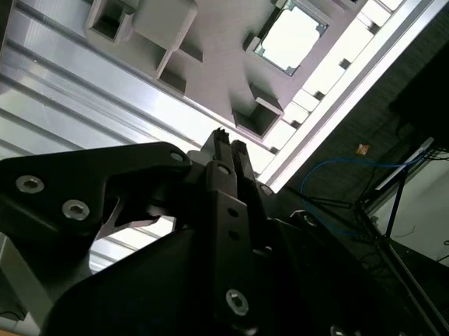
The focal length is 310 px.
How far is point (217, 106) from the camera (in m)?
0.34
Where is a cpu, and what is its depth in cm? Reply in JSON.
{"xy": [290, 37], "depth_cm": 28.3}
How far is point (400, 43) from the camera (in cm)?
30.4
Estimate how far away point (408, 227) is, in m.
1.35
